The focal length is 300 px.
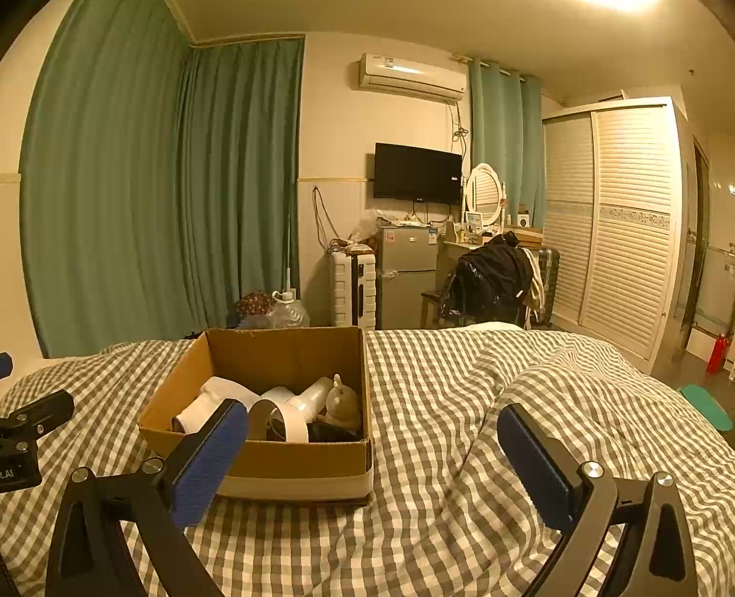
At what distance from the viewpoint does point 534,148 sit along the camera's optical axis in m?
2.303

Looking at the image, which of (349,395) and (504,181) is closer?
(349,395)

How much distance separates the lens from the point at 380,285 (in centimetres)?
198.1

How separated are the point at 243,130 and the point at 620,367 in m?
2.475

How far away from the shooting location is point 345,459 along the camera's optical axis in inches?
8.19

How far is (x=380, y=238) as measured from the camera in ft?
6.376

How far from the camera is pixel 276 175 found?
2.054m

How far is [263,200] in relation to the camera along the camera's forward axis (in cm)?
211.4

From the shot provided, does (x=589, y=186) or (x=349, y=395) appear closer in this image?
(x=349, y=395)

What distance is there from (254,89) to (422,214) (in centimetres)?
166.9

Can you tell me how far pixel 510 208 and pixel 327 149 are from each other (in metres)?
1.630

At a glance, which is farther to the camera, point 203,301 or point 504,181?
point 504,181

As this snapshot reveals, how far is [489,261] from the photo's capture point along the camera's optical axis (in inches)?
51.98

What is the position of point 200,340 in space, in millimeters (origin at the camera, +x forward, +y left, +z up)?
(340, 212, -51)

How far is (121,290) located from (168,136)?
47.34 inches

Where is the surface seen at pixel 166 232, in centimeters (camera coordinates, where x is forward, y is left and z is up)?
(170.1, 136.3, 46.6)

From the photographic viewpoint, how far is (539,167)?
7.765 ft

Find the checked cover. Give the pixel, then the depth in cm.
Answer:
(472,526), 18.4 cm
